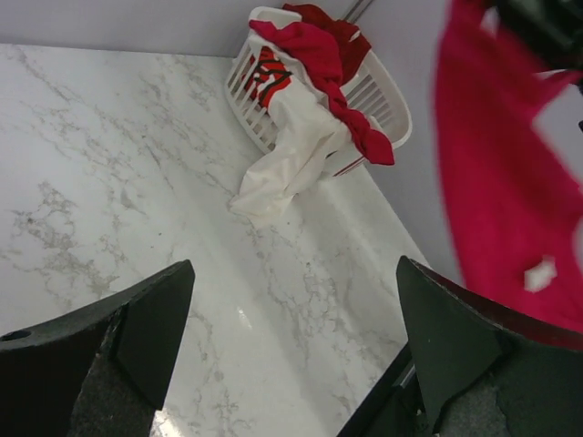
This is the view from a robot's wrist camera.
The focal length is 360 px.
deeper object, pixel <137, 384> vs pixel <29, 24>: Pixel <29, 24>.
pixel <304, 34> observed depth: 0.54 m.
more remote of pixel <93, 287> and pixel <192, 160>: Pixel <192, 160>.
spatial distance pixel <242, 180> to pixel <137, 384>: 0.51 m.
